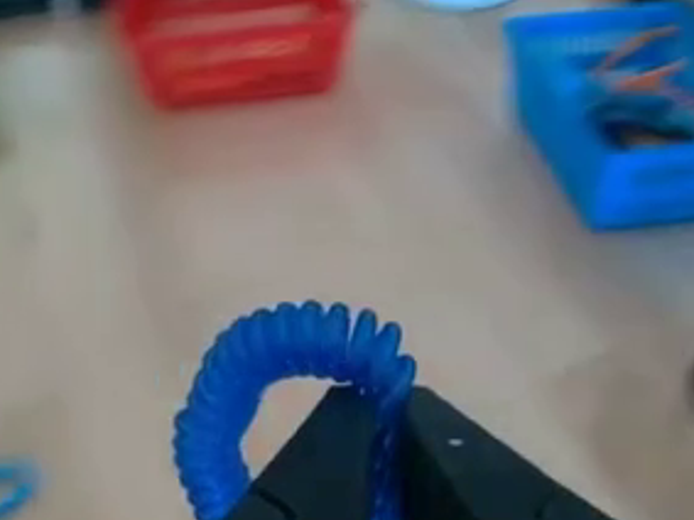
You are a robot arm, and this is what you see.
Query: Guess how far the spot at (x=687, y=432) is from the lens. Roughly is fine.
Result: roughly 332 mm
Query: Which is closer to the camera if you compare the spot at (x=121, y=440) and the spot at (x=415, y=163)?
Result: the spot at (x=121, y=440)
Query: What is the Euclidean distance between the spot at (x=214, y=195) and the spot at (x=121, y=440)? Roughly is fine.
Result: roughly 173 mm
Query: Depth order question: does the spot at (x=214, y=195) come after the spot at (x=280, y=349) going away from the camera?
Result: yes
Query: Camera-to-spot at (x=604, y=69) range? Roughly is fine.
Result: roughly 518 mm
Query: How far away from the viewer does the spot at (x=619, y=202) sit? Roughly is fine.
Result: roughly 413 mm
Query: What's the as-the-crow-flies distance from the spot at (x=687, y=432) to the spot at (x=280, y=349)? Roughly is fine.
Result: roughly 277 mm
